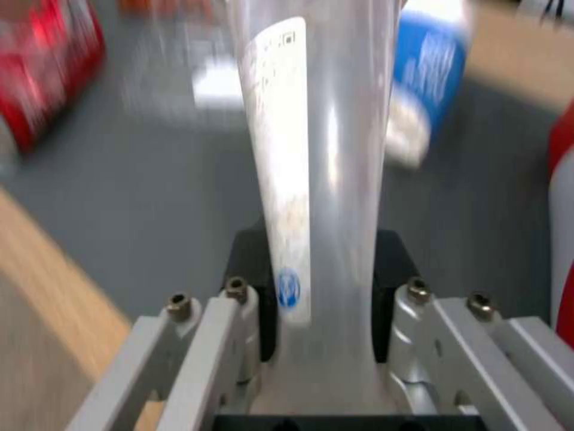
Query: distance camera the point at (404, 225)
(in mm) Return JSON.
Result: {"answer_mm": 204}
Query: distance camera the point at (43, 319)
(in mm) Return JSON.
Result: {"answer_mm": 156}
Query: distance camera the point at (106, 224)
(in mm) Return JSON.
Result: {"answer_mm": 189}
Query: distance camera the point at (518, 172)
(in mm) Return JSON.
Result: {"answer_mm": 237}
